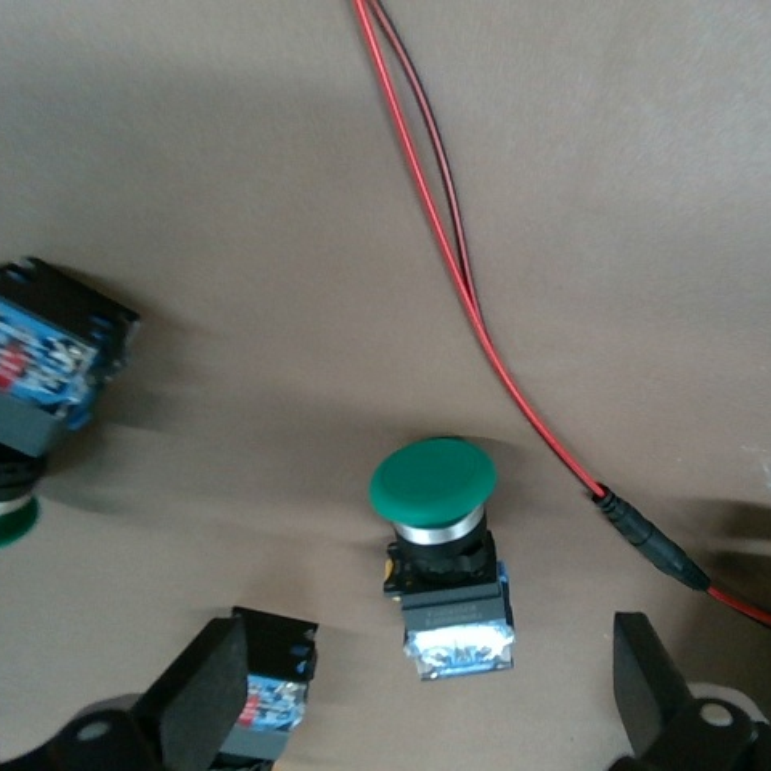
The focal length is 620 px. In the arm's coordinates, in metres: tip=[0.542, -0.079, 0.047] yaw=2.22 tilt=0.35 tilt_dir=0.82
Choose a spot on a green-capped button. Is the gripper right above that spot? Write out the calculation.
Green-capped button: at (437, 553)
Where the gripper would land: (432, 557)
Error right in the picture ≈ 0.001 m
Error up in the picture ≈ 0.002 m
Picture right, in the arm's axes = (cos(yaw), sin(yaw)) = (cos(2.22), sin(2.22)) = (-0.605, 0.797)
Picture up, in the arm's axes = (-sin(yaw), cos(yaw)) = (-0.797, -0.605)
Move = error right · picture right + error up · picture up = 0.001 · (-0.605, 0.797) + 0.002 · (-0.797, -0.605) = (-0.002, 0.000) m
New position = tip + move = (0.542, -0.079) + (-0.002, 0.000) = (0.540, -0.079) m
Length of the move = √((-0.002)² + 0.000²) = 0.002 m
Lined up (within 0.02 m)? 0.002 < 0.02, so yes
